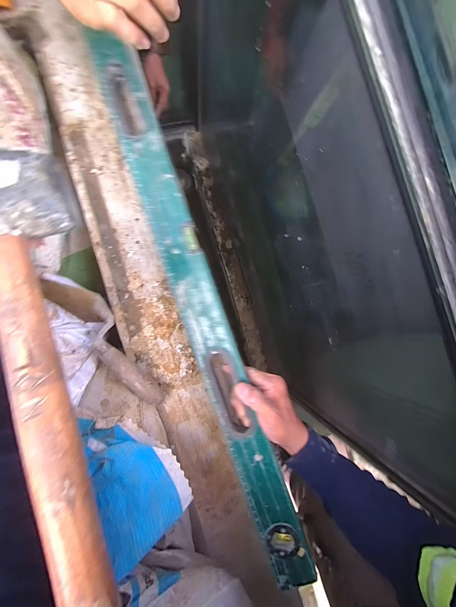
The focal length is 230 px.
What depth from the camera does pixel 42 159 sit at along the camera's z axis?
0.535 feet

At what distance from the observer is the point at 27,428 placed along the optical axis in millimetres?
150

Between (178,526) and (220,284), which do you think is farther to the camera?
(220,284)

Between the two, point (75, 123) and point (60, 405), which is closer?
point (60, 405)

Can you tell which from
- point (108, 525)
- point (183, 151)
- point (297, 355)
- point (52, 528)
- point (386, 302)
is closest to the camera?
point (52, 528)

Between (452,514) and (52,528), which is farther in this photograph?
(452,514)

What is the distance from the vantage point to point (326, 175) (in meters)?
0.77

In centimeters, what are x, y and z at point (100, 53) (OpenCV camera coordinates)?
(-19.0, -37.5, 35.6)

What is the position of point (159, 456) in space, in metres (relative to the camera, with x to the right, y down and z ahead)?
(-0.091, 0.205, 0.310)

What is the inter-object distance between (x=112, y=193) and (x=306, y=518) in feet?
2.99

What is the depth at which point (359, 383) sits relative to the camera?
75.5 cm

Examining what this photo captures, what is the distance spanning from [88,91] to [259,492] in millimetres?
669

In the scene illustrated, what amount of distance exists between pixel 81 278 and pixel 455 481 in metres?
0.87

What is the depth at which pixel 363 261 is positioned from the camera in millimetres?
734

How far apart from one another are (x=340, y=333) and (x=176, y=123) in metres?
1.23

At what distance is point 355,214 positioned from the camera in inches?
28.23

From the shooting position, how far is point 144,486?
29.2 cm

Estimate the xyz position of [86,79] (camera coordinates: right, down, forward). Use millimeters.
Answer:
(-230, -366, 387)

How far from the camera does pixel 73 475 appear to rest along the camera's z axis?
15.4 cm

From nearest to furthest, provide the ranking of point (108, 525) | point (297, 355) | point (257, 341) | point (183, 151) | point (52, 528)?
point (52, 528), point (108, 525), point (297, 355), point (257, 341), point (183, 151)

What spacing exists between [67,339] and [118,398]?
119mm

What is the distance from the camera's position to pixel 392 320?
667 mm

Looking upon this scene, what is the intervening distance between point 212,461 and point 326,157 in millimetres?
878
